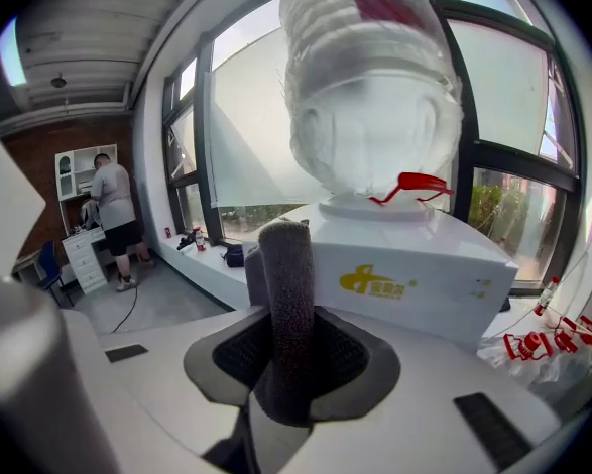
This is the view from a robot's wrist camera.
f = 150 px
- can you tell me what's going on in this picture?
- it's a wide fisheye view of a room with big windows, with a water dispenser holding a large clear bottle up close and someone standing by a desk in the background.
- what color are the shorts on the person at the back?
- black
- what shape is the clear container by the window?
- it's rounded, like a big bulging jug.
- The surface at (399, 268) closer than the surface at (237, 95)? Return JSON.
- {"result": true}
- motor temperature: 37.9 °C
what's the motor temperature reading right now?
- the motor temperature is 37.9 °C.
- What's the range from the camera to the surface at (194, 304), in meters? Return JSON.
- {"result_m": 1.135}
- How far away from the viewer does the spot located at (284, 270) sit, in meters? Return JSON.
- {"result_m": 0.086}
